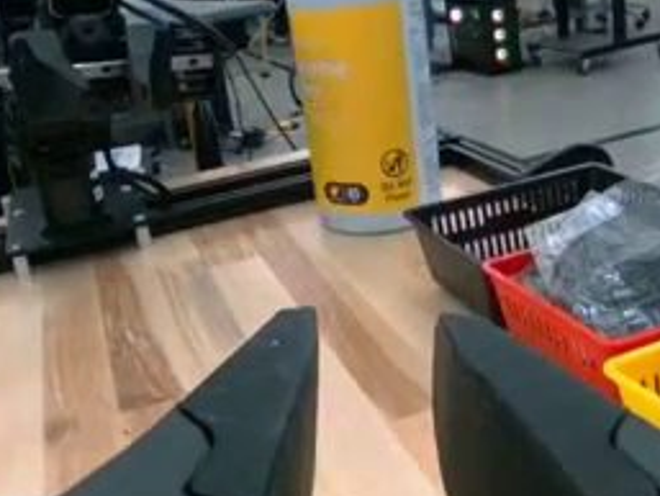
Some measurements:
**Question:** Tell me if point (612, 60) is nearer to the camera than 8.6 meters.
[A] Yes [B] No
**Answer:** A

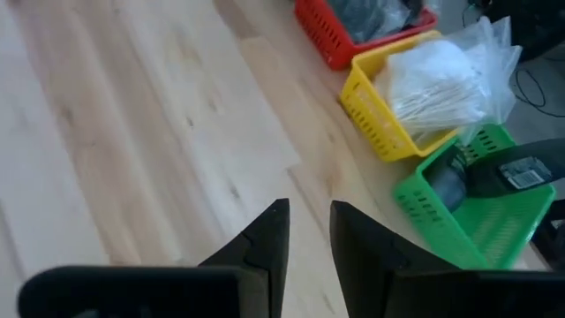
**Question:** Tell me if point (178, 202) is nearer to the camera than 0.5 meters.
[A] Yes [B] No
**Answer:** A

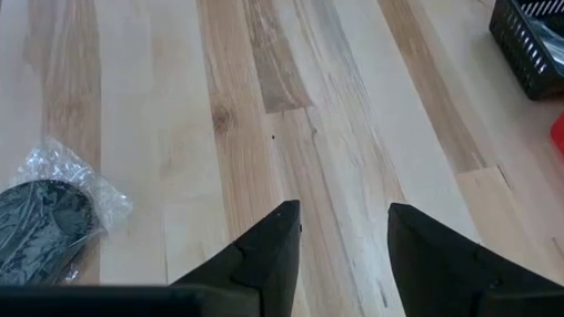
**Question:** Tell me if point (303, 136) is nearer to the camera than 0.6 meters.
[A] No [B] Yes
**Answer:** B

